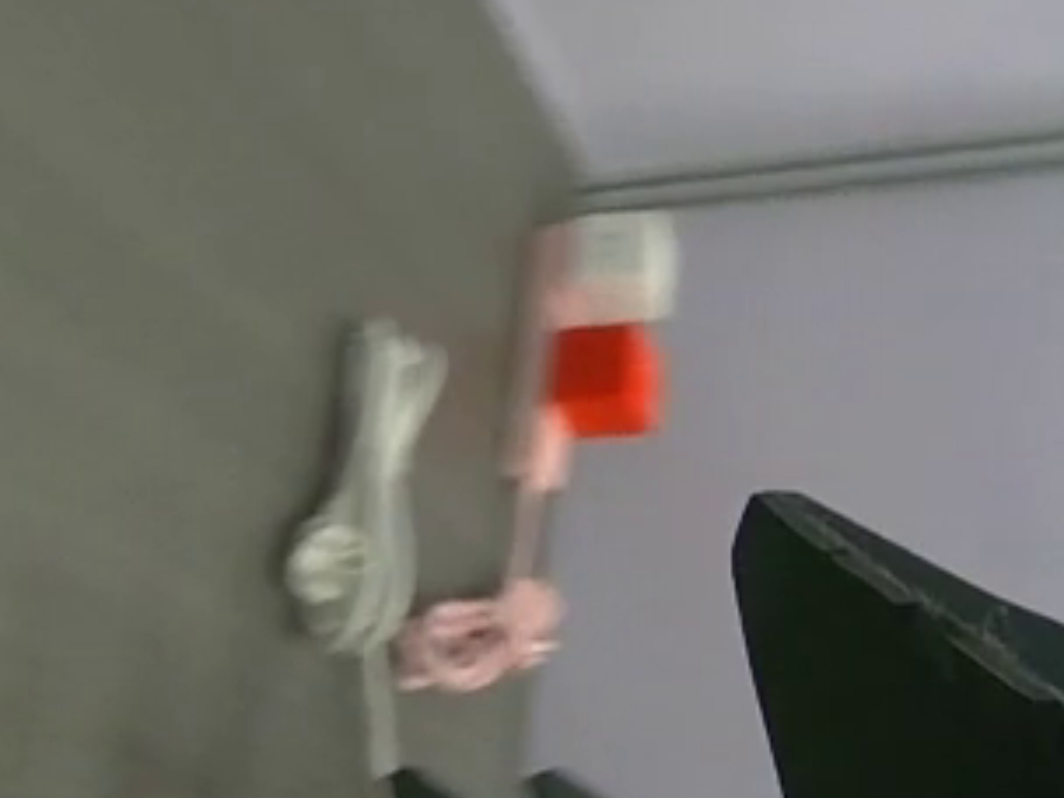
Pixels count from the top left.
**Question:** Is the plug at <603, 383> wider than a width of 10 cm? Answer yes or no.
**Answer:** no

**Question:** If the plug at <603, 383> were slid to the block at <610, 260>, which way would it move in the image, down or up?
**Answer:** up

